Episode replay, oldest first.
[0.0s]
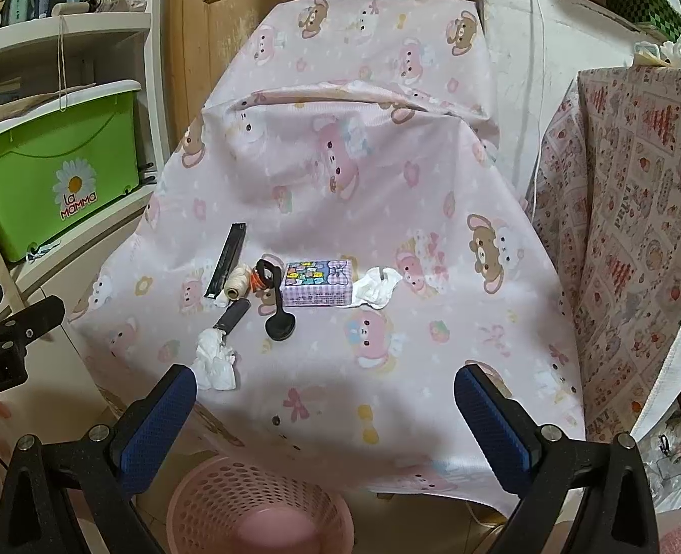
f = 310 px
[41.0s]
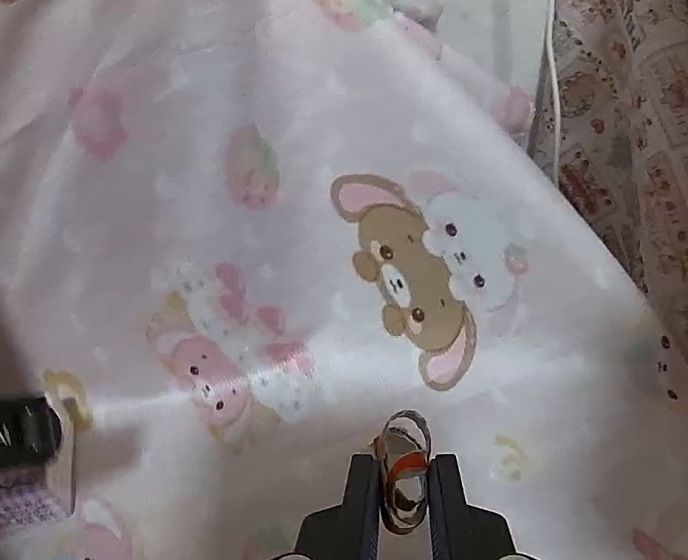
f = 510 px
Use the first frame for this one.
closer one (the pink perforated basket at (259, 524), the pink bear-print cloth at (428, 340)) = pink bear-print cloth
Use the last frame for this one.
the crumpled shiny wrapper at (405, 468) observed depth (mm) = 111
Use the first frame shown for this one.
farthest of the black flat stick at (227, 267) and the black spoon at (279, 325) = black flat stick
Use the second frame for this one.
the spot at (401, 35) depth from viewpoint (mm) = 180
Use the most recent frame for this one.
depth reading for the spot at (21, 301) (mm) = 184
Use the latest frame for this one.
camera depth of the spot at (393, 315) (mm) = 214
